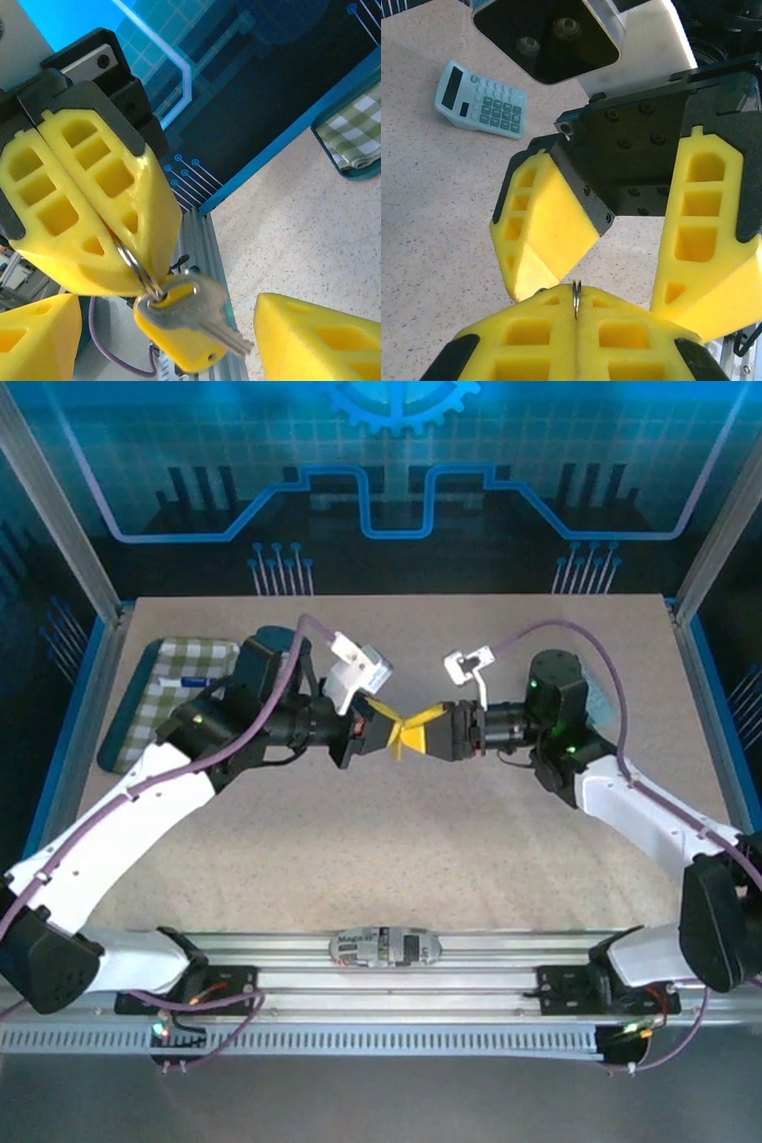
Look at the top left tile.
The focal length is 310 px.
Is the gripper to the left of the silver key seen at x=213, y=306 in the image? yes
